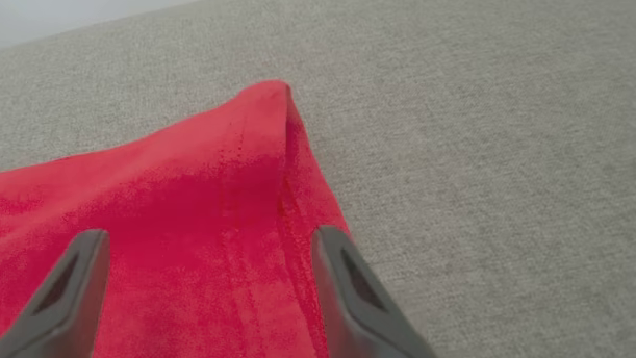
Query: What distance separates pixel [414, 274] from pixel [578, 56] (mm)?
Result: 129 mm.
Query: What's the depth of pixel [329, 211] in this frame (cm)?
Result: 16.0 cm.
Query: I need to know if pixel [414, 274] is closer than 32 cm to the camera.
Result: Yes.
